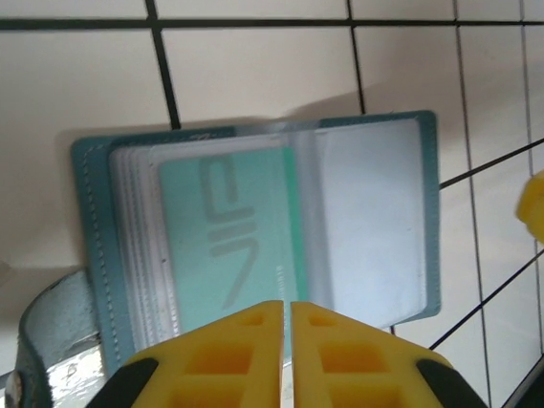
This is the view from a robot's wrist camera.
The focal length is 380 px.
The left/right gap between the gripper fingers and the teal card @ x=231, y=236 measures 2.0cm left.
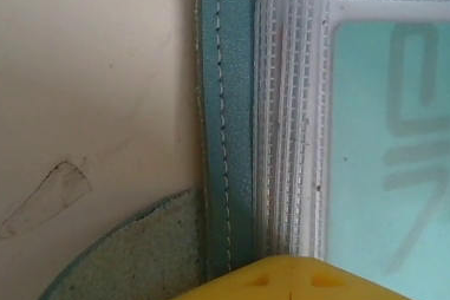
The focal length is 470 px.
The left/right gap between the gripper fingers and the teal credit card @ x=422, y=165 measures 3.0cm right.
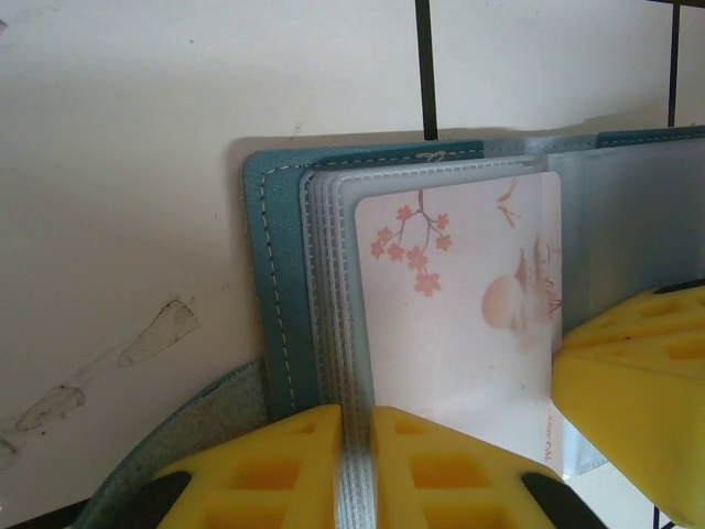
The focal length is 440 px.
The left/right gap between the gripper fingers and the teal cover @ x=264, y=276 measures 1.8cm left.
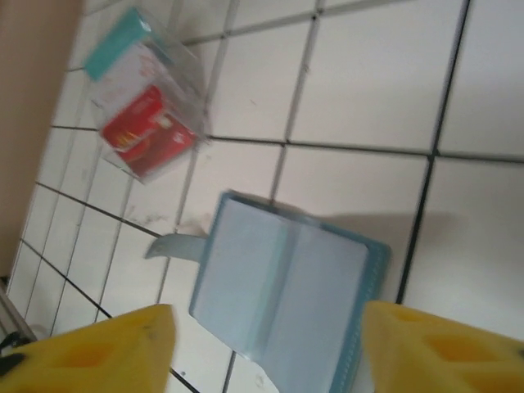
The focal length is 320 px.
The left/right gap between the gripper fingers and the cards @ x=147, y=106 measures 10.1cm left.
